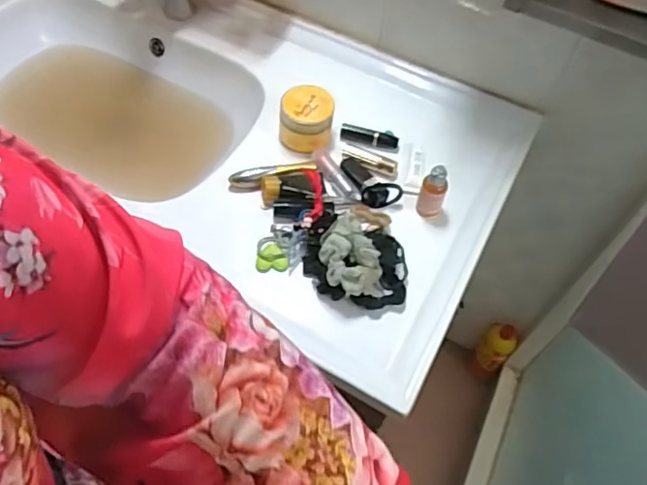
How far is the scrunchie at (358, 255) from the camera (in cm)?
64.3
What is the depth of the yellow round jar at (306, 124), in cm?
75.8
